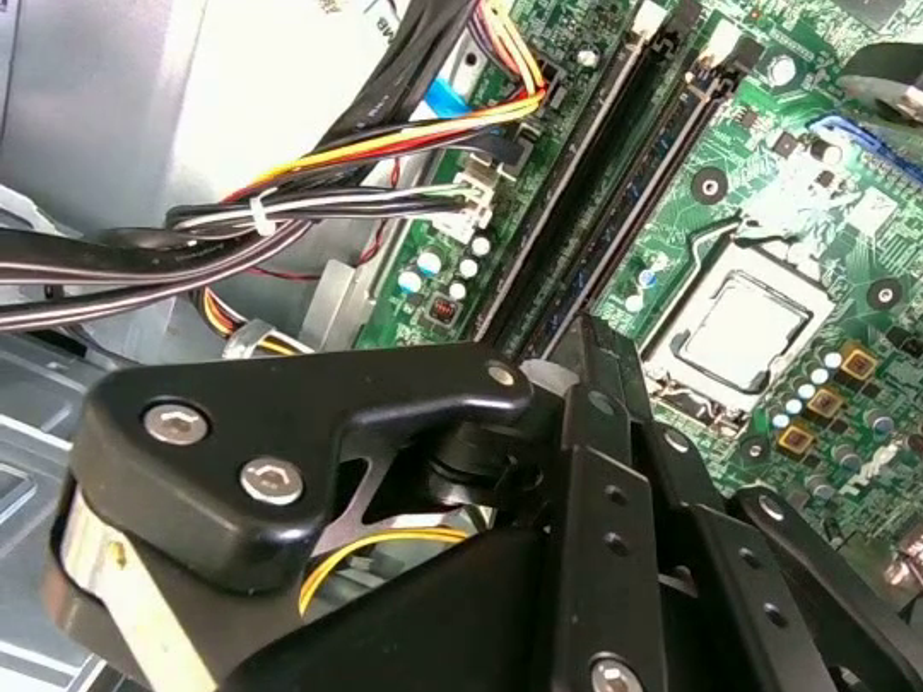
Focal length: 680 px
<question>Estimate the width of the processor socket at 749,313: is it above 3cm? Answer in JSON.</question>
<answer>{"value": true}</answer>
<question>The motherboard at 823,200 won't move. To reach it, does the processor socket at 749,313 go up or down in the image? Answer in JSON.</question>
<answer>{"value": "up"}</answer>
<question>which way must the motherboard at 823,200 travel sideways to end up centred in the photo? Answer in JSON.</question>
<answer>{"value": "left"}</answer>
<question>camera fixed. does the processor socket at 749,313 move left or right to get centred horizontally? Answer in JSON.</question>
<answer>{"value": "left"}</answer>
